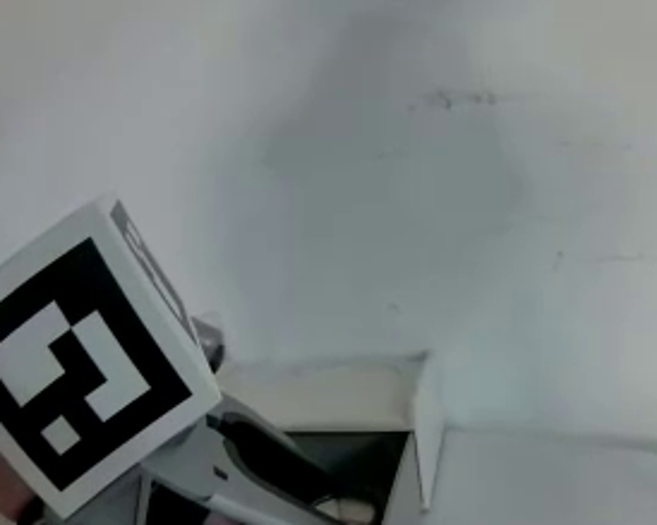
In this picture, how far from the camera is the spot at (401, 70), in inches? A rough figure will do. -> 13
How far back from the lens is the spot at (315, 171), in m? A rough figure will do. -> 0.37
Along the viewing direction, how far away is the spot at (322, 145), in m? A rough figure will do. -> 0.37
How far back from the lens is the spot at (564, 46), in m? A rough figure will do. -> 0.28
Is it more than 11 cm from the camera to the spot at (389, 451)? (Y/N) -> Y
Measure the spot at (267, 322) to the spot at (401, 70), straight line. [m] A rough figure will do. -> 0.28
